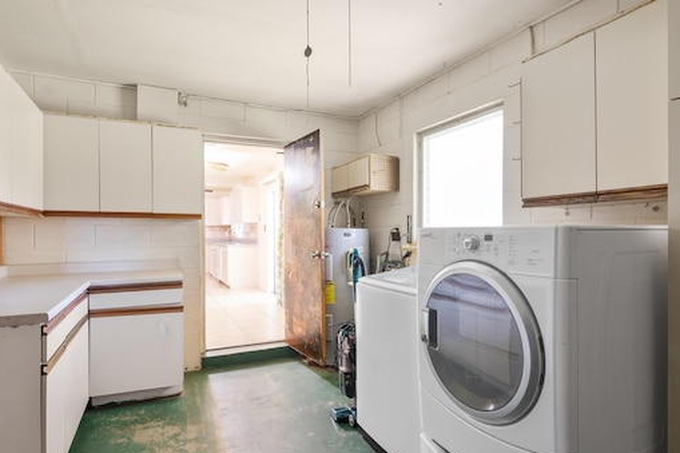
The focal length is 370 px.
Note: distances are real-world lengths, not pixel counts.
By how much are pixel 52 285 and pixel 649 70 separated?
3166mm

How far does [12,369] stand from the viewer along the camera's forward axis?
4.71ft

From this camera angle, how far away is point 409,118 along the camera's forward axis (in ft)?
11.1

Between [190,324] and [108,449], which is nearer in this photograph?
[108,449]

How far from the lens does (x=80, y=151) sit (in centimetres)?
276

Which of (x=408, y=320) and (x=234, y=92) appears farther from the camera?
(x=234, y=92)

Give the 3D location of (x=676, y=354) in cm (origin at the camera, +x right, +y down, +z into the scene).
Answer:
(108, 41, 118)

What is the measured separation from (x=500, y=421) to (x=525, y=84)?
1.61 meters

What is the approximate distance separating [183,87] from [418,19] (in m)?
2.04

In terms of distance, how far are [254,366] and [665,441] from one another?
2.87 metres

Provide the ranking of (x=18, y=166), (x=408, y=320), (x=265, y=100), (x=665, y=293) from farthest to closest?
(x=265, y=100) > (x=18, y=166) > (x=408, y=320) > (x=665, y=293)

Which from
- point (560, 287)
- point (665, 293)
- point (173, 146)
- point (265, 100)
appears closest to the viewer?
point (560, 287)

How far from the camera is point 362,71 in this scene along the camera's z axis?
3007 mm

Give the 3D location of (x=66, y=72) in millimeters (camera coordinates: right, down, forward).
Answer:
(-2124, -1185, 2920)

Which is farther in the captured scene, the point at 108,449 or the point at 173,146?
the point at 173,146

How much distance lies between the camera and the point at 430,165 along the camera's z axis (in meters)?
3.32

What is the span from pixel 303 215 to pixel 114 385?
194 centimetres

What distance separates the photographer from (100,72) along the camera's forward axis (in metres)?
2.93

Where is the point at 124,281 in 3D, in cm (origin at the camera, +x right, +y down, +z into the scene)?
(-147, 38, 251)

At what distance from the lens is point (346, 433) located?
220 cm

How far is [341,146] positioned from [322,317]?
6.22 ft

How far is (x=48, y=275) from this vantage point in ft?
8.94

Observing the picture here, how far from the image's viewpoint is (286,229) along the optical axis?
151 inches
